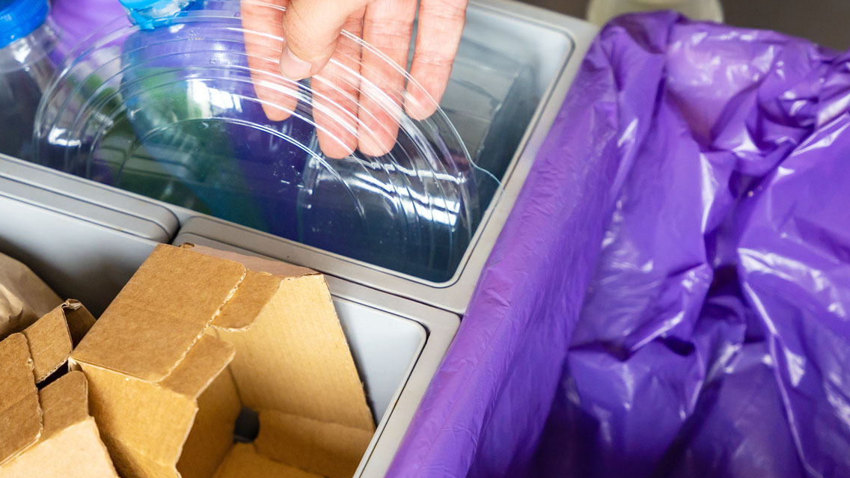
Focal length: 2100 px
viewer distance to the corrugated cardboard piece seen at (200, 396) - 77.3 centimetres
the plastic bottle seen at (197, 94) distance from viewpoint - 79.1 centimetres
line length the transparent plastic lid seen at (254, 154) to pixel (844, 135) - 22.9 centimetres
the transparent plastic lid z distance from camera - 79.5 centimetres
